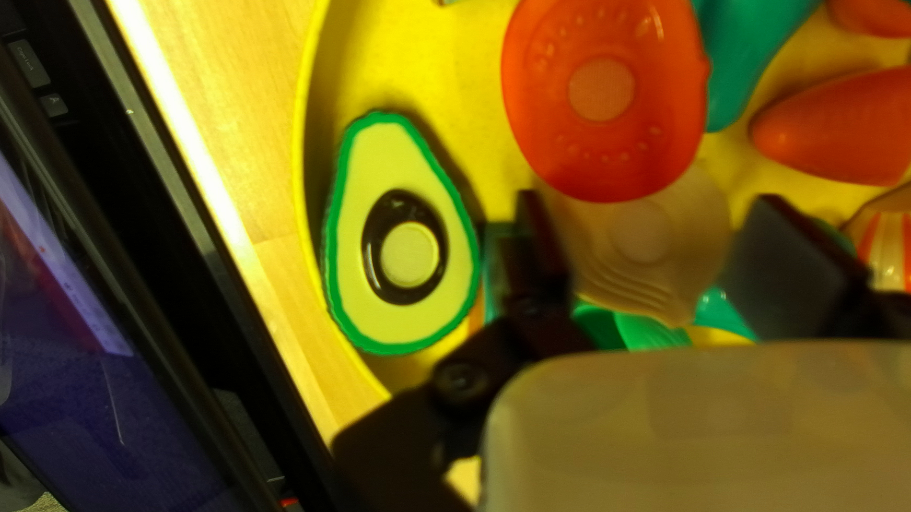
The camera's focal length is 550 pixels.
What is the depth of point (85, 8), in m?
0.141
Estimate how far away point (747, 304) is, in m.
0.114
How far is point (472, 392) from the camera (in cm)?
9.8
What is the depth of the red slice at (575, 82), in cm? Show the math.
True size ≈ 4.6 cm
Opposite edges: (502, 82), (705, 82)
Apparent size = 705 - 502 = 203 px
Distance from the camera = focal length * true size / apparent size = 550 * 4.6 / 203 = 12.5 cm
